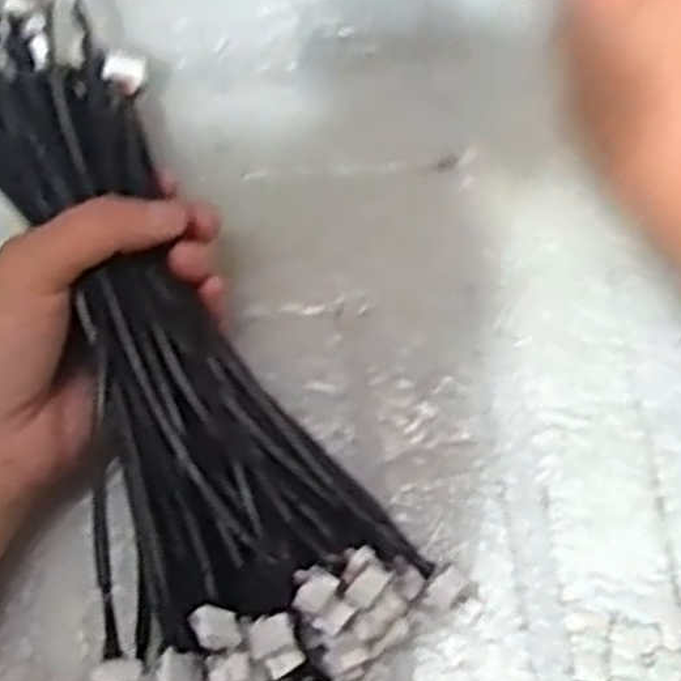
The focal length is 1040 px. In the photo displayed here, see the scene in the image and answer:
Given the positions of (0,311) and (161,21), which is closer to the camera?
(0,311)

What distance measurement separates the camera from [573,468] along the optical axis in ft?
1.241

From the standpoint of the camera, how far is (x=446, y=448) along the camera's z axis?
1.261 ft

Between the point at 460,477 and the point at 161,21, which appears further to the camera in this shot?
the point at 161,21

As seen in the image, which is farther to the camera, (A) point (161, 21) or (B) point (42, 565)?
(A) point (161, 21)

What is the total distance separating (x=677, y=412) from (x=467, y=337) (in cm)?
8.3

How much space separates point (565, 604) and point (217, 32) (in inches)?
10.87

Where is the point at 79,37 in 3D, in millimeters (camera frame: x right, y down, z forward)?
(-97, -113, 400)

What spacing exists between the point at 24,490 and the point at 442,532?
0.144 metres

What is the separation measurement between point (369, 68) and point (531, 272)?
0.107 meters

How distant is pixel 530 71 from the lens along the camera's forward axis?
0.413m

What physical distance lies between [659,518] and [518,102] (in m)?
0.171

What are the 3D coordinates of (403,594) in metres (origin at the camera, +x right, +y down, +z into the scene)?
(0.021, 0.084, 0.342)

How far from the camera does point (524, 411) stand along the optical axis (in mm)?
387

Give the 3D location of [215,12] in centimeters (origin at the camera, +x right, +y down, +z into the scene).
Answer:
(-5.3, -14.1, 45.7)

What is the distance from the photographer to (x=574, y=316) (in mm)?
396

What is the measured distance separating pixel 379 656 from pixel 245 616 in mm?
59

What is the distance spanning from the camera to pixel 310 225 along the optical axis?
1.374ft

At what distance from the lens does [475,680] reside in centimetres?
35.8

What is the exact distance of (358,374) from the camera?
0.397 meters

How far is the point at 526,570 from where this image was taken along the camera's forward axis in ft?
1.208

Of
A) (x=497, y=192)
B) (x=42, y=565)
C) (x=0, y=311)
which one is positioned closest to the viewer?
(x=0, y=311)

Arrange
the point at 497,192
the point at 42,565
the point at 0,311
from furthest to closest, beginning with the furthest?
the point at 497,192 → the point at 42,565 → the point at 0,311
